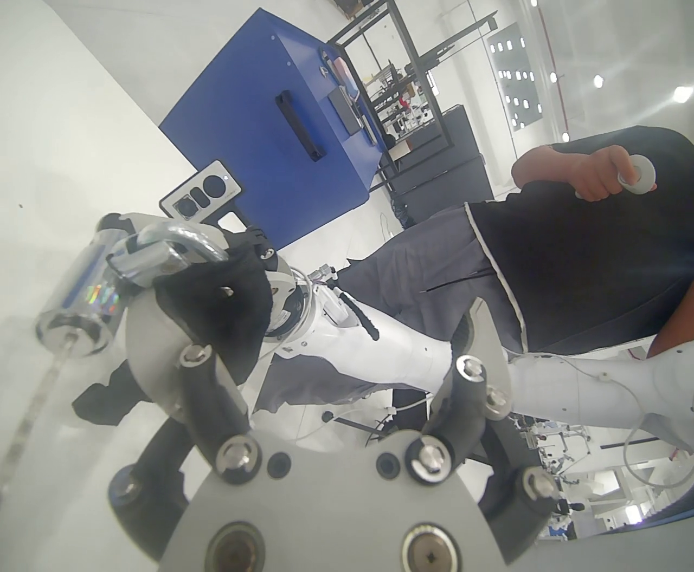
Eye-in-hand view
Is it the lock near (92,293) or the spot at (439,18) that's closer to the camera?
lock near (92,293)
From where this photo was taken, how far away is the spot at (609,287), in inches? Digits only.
17.6
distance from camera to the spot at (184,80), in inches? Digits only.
53.4
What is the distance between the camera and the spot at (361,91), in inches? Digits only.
60.9
